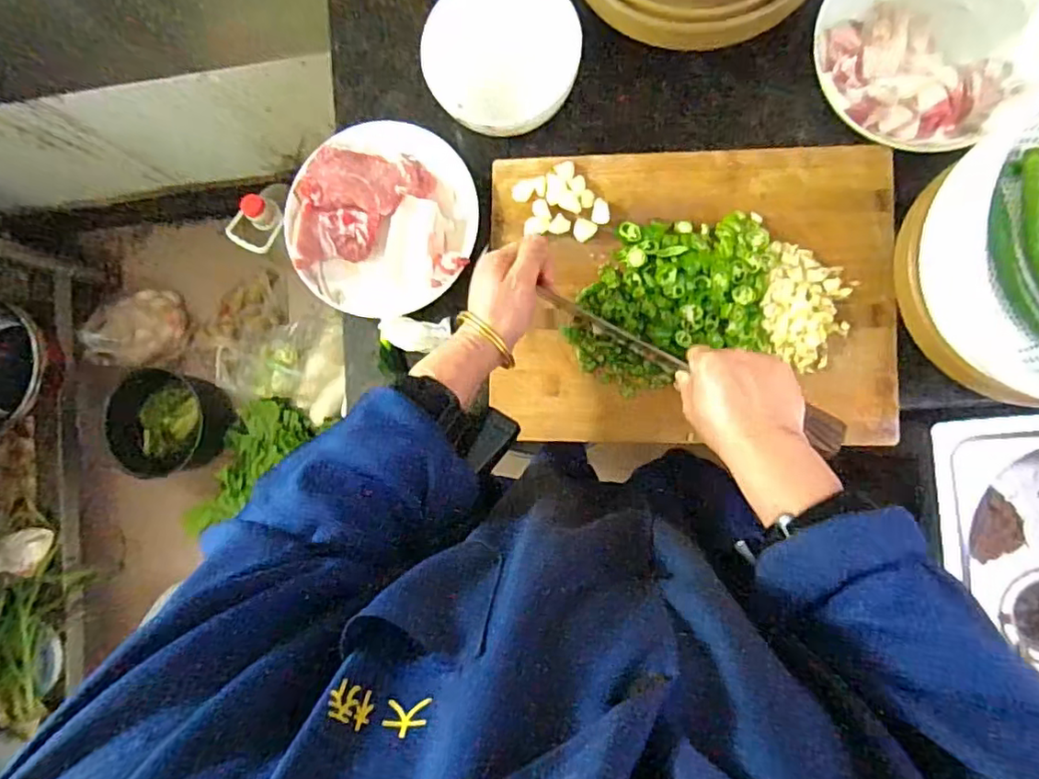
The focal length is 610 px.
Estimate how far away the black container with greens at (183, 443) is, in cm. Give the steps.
Edge pixels: (104, 422), (236, 422)
Physical span ~ 30.8 cm
Span in pixels = 236 - 104 = 132 px
Distance from the camera = focal length * physical span / span in pixels = 610 * 30.8 / 132 = 142.3 cm
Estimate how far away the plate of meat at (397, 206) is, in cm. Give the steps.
Edge pixels: (381, 120), (381, 320)
Physical span ~ 20.0 cm
Span in pixels = 320 - 120 = 200 px
Distance from the camera = focal length * physical span / span in pixels = 610 * 20.0 / 200 = 61.0 cm
